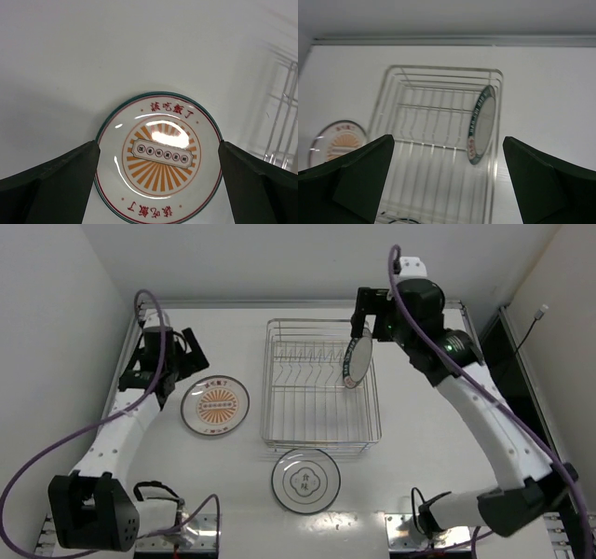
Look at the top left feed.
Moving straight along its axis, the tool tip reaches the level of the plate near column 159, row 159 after 8.3 cm.
